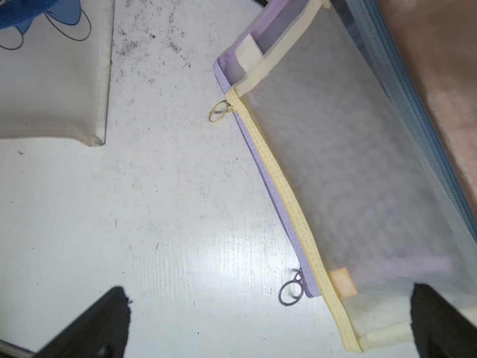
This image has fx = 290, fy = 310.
How far does the arm still need to advance before the fingertips are even with the yellow-trimmed pouch @ [358, 163] (cm)? Leave out the unit.
11.9

Give the horizontal offset in the image from the fingertips to the yellow-trimmed pouch @ [358, 163]. Use cm. Leave out the unit. Use signs: + is right.
+6.8

